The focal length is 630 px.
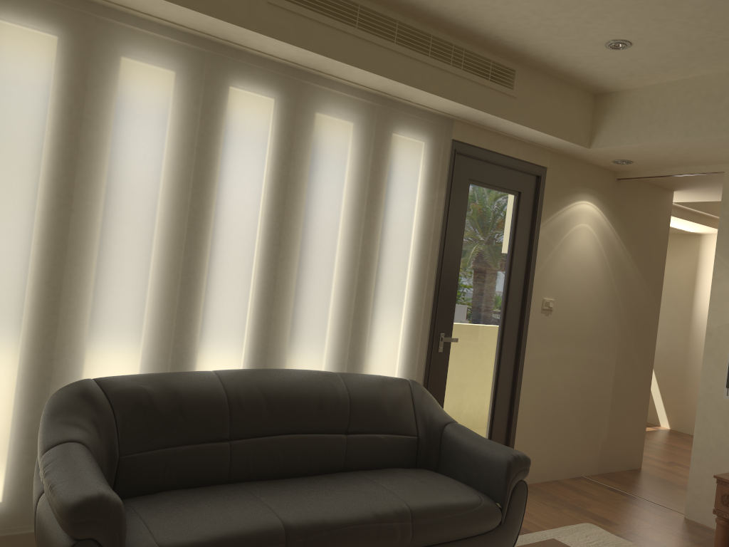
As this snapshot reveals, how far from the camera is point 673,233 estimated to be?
8170 millimetres

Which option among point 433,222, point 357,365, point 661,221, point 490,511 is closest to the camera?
point 490,511

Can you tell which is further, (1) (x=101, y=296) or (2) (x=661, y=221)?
(2) (x=661, y=221)

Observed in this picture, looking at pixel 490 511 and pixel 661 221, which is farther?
pixel 661 221

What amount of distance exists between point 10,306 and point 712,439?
4.52 meters

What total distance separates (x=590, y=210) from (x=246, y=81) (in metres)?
3.12

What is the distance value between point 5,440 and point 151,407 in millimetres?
678

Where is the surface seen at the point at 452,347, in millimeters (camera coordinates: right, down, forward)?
(624, 523, 4482)

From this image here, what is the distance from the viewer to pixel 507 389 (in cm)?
479

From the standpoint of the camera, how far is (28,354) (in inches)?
113

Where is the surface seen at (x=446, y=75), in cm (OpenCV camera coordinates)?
(50, -120, 382)

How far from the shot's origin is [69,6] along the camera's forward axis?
2874mm

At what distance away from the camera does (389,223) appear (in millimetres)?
4001

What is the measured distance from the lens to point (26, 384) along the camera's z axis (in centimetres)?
288

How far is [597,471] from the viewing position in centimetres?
549

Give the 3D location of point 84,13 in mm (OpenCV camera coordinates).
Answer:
(-1292, -1200, 2912)

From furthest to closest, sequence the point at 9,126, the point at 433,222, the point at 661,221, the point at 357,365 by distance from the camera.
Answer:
1. the point at 661,221
2. the point at 433,222
3. the point at 357,365
4. the point at 9,126

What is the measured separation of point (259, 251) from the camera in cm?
350

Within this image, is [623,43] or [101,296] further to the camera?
[623,43]

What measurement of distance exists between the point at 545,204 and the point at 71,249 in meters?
3.40

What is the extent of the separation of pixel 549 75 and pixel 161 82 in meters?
2.62

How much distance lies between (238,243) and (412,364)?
4.83 ft

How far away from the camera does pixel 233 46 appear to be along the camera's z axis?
3.33m
